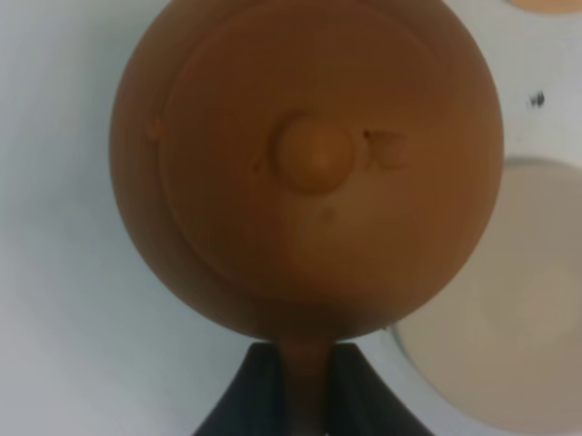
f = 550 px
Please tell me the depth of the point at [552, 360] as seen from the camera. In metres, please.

0.226 metres

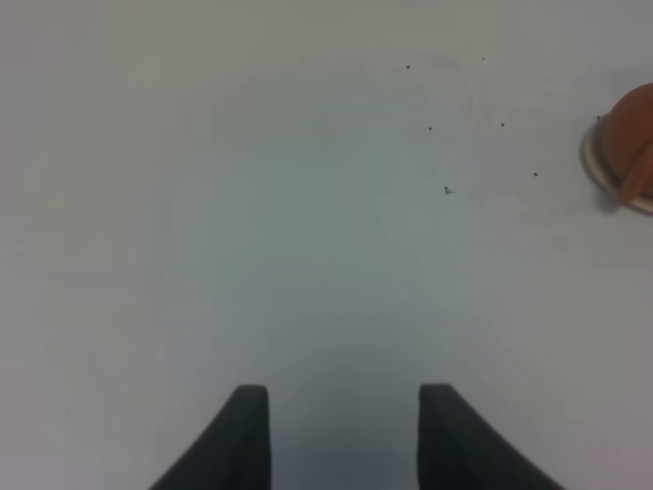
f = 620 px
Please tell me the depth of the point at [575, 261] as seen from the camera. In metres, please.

0.376 metres

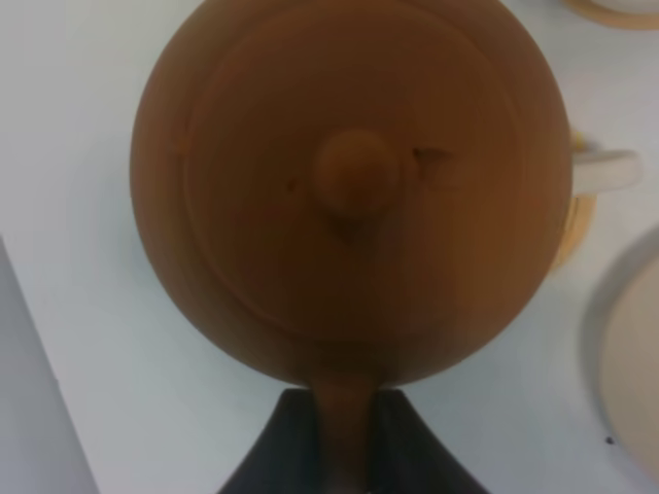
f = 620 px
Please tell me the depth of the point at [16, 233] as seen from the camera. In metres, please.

0.287 metres

